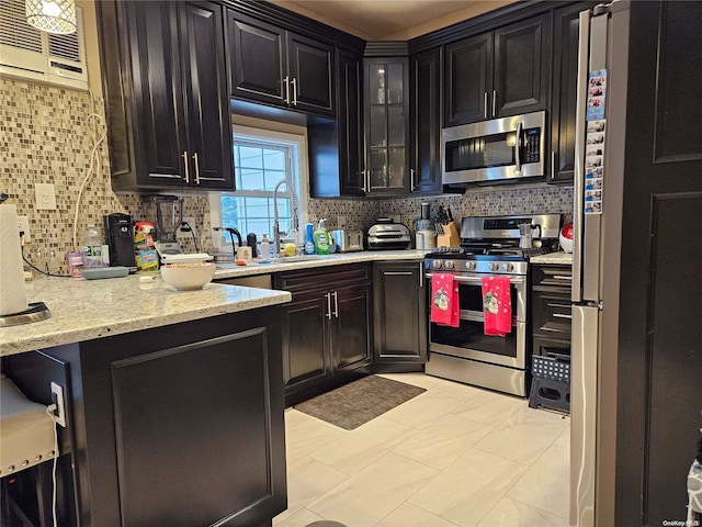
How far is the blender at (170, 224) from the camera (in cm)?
274.1
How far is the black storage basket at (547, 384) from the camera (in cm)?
266.0
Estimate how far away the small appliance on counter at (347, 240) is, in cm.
379.1
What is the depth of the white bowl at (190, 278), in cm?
162.8
